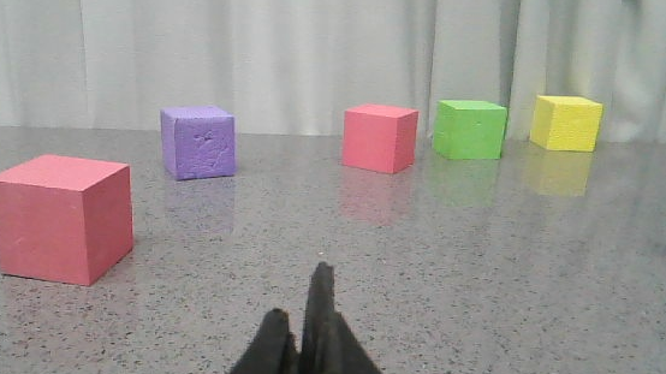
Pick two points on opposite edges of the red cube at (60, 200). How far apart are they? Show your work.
Actual span ≈ 8.2 cm
Endpoints: (60, 156), (60, 280)
Apparent span = 280 - 156 = 124 px
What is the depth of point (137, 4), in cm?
71.9
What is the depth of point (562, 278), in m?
0.394
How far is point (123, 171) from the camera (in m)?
0.381
